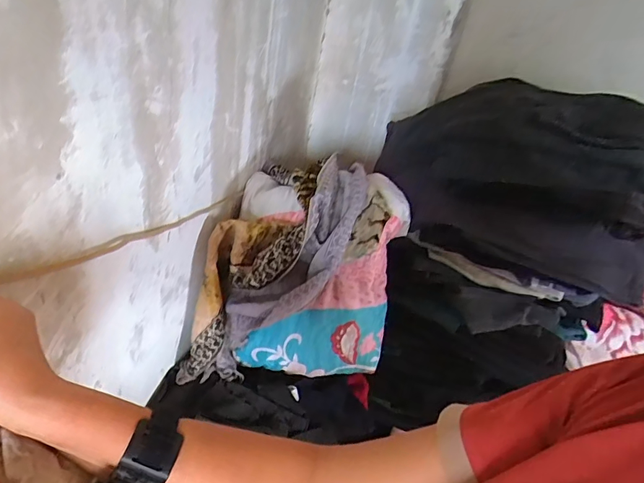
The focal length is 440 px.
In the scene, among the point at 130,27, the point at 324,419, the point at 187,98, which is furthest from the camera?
the point at 324,419

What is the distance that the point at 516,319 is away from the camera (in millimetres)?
881

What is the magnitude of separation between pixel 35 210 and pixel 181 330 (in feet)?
1.576

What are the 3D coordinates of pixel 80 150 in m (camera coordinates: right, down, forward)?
(-0.250, -0.095, 0.431)

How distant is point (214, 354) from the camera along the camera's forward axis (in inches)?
32.68

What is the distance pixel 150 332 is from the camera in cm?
71.2

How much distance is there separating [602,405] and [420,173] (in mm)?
679

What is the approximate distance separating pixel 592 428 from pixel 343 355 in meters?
0.640

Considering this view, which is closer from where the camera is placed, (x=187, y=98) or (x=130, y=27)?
(x=130, y=27)

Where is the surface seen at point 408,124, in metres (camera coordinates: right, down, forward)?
(0.173, -0.238, 0.915)

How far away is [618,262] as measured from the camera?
796 mm

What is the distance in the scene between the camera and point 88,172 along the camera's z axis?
45.1 centimetres

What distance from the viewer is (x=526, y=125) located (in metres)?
0.778

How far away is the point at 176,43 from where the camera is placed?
0.541 m

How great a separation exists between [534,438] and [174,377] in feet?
2.395

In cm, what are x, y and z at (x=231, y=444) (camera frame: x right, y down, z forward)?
(-6.8, 15.2, 32.2)

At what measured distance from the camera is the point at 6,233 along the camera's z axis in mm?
370

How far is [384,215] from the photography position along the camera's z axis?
796 millimetres

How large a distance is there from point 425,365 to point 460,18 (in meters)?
0.837

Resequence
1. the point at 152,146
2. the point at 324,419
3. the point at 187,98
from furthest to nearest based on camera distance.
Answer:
the point at 324,419 > the point at 187,98 > the point at 152,146

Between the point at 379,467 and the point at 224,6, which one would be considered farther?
the point at 224,6

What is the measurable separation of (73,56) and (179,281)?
44.0cm

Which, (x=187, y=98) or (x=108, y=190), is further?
(x=187, y=98)
